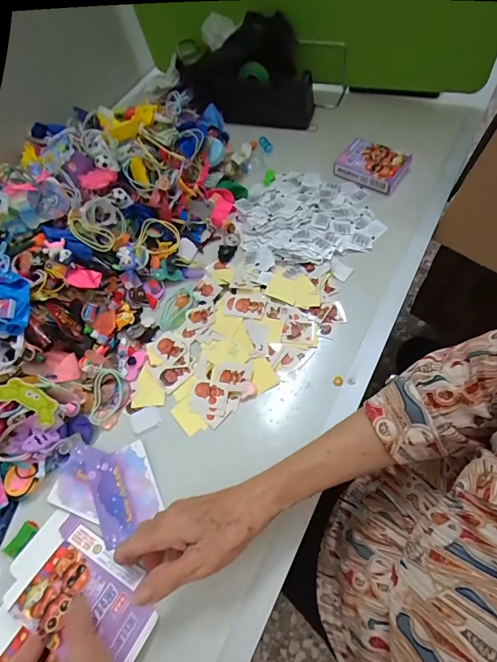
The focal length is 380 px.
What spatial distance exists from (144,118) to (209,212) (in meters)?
0.143

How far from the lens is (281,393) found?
16.62 inches

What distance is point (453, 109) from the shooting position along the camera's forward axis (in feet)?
2.138

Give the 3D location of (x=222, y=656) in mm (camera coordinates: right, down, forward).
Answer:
(-23, 279, 320)

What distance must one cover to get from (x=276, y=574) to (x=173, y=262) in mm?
379

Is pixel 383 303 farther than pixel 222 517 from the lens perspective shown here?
Yes

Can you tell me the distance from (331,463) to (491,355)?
0.152 meters

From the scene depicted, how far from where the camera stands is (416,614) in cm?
22.6

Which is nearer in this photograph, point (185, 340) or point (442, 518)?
point (442, 518)

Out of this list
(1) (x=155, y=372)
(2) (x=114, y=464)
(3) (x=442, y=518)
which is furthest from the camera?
(1) (x=155, y=372)

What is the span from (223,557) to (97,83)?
82.7 cm

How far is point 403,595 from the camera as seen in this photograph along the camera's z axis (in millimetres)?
246

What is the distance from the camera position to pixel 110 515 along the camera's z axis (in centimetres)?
37.9

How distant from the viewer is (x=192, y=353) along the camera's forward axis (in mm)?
458

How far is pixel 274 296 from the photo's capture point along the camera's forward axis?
0.467m

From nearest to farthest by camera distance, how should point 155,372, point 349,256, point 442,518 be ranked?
1. point 442,518
2. point 155,372
3. point 349,256

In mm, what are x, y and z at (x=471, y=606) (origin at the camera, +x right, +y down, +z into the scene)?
(119, 147, 196)

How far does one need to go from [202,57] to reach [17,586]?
72.9 cm

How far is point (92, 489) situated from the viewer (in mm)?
393

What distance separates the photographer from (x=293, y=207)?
1.734ft

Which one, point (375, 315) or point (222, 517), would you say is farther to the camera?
point (375, 315)

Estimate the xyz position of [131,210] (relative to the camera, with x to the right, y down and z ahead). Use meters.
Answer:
(-0.155, -0.160, 0.511)

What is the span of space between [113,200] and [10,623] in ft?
1.489
